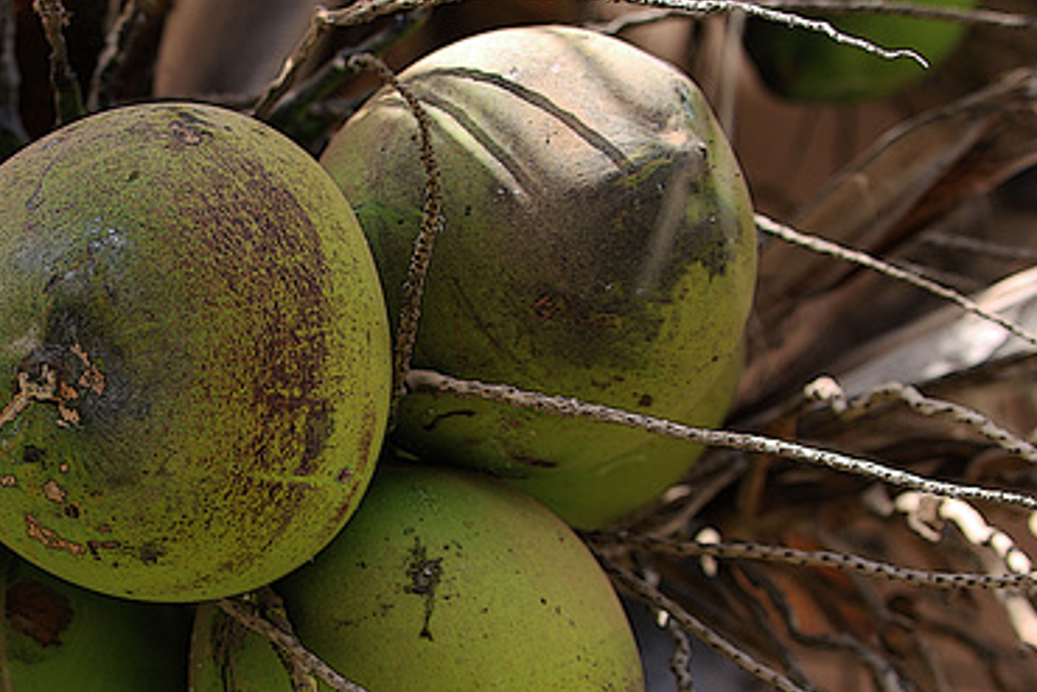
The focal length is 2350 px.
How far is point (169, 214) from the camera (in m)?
0.795
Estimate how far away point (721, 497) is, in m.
1.093
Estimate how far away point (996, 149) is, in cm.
109.2
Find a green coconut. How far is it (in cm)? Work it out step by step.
Pixel: (561, 256)
Endpoints: (494, 32), (629, 508)
Size in pixels = √((629 − 494)² + (508 − 32)²) = 495 px
True size ≈ 18.6 cm
Distance from the camera = focal length × true size / size in pixels = 2350 × 18.6 / 495 = 88.3 cm
